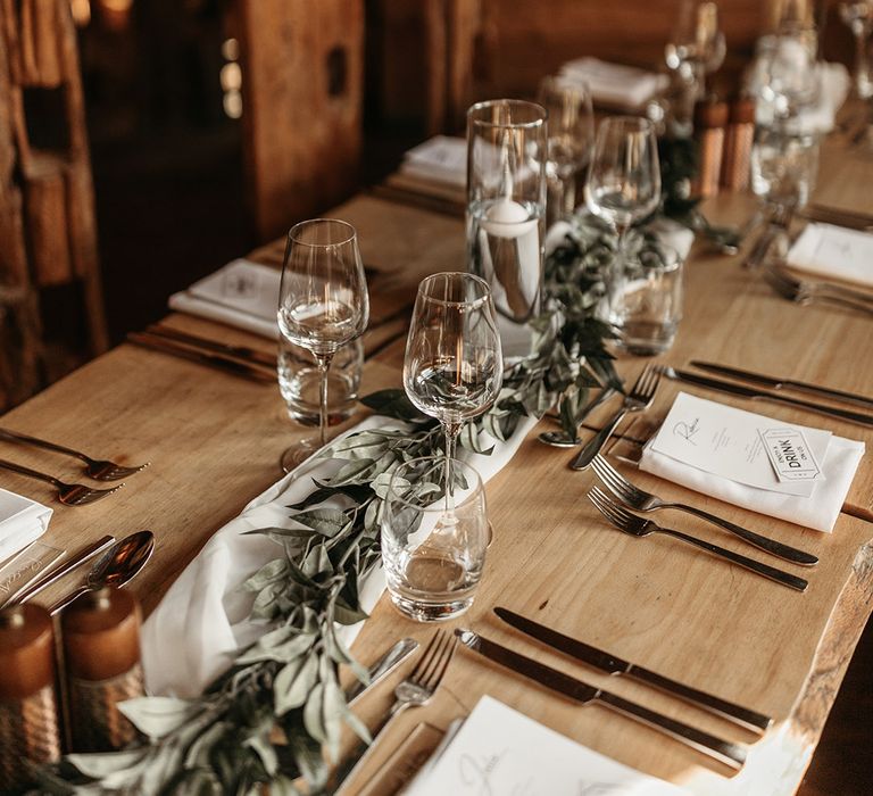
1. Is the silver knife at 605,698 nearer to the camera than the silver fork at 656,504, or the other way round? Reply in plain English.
Checking the silver fork at 656,504 against the silver knife at 605,698, the one with less depth is the silver knife.
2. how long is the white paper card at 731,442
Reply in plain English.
In real life, the white paper card at 731,442 is about 0.5 feet long.
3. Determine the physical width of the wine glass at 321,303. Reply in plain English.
Edge to edge, the wine glass at 321,303 spans 0.2 feet.
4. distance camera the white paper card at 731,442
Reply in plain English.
From where the picture was taken, the white paper card at 731,442 is about 4.7 feet away.
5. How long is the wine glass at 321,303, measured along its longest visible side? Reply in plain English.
The estimated length of the wine glass at 321,303 is 0.6 feet.
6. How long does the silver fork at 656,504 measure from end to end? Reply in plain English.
Tip to tip, the silver fork at 656,504 measures about 0.6 feet.
